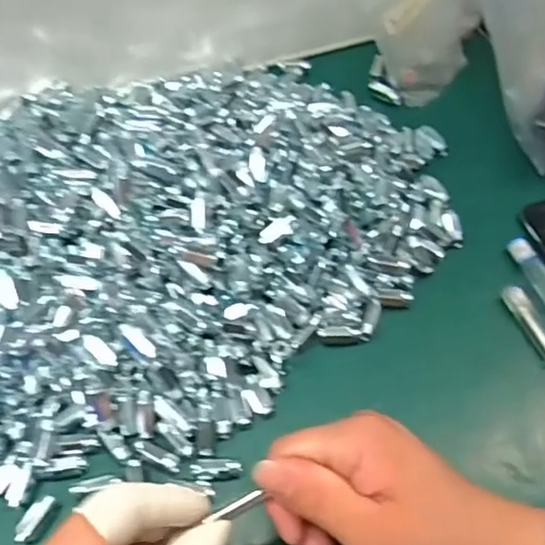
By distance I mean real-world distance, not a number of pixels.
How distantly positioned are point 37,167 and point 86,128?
1.73 inches

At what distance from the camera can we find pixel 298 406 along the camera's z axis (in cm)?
37.6

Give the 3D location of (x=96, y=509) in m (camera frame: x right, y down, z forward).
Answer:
(-0.070, 0.094, 0.239)

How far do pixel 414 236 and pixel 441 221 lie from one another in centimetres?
3.3

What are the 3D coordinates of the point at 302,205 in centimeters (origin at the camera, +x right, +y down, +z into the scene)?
(2.1, -4.5, 41.2)

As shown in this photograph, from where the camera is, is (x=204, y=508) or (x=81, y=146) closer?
(x=204, y=508)

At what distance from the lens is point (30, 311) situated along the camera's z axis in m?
0.384

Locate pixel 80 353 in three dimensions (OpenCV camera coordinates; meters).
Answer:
(-0.119, 0.051, 0.376)

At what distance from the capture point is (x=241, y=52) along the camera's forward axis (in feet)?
1.796

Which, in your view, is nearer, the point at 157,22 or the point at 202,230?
the point at 202,230

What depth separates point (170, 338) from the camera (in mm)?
375

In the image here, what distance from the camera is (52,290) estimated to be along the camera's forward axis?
38.8cm

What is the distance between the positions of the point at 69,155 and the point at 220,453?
226 mm

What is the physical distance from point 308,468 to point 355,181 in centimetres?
22.8

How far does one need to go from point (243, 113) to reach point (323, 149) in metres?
0.067

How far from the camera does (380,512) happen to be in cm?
26.6

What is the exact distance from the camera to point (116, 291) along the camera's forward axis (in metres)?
0.388

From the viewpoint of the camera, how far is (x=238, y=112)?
0.461 m

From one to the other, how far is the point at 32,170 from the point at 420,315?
0.922 ft

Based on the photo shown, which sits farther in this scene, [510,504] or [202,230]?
[202,230]

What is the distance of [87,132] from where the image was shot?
433 mm

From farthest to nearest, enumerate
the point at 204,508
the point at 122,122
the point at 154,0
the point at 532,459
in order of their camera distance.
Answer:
the point at 154,0, the point at 122,122, the point at 532,459, the point at 204,508

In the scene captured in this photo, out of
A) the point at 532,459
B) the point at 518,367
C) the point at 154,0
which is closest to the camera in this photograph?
the point at 532,459
